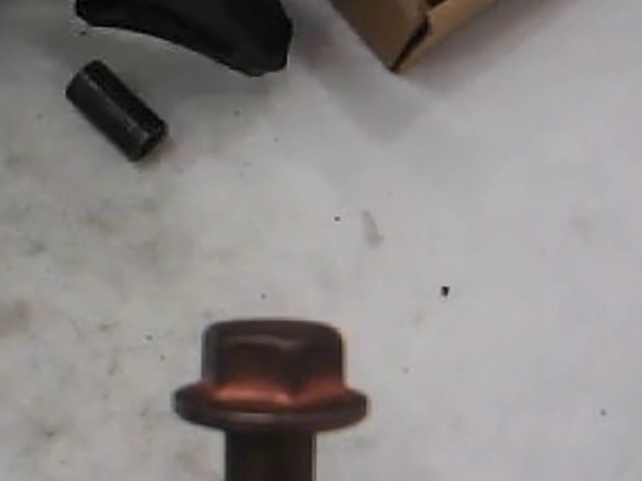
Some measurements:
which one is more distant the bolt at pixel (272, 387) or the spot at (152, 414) The spot at (152, 414).
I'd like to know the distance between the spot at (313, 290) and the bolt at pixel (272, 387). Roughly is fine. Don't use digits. Two hundred eighty-seven millimetres.
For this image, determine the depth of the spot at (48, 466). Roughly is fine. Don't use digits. Three hundred fifty-five millimetres.
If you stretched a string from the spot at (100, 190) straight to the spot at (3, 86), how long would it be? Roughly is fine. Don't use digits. Fifty-two millimetres.
